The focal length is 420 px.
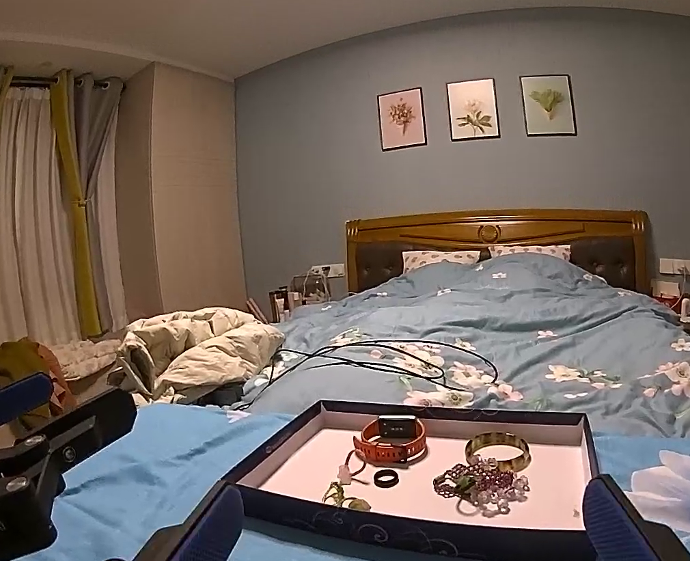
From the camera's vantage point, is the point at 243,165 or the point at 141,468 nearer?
the point at 141,468

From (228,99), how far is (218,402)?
286.0 cm

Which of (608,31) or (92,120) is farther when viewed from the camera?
(92,120)

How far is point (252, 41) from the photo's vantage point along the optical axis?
8.332ft

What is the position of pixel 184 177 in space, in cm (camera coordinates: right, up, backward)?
(-112.4, 75.5, -274.2)

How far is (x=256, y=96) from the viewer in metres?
3.065

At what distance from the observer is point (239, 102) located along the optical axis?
314.4 centimetres

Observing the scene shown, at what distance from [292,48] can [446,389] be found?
2.850 metres

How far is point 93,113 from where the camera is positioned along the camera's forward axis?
2408 mm

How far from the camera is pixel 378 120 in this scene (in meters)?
2.631

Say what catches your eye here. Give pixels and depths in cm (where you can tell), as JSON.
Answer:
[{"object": "orange watch", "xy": [394, 439]}, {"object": "jewelry tray", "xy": [408, 537], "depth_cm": 24.1}]

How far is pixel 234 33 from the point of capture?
2.363 meters

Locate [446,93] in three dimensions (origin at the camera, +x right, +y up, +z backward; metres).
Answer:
(0.577, 1.200, -2.403)

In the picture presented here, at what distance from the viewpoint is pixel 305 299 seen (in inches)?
111.09

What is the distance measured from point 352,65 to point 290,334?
2.083 m

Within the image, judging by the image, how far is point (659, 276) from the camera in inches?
75.06

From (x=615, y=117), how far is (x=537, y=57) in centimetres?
58.5

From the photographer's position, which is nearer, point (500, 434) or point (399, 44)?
point (500, 434)
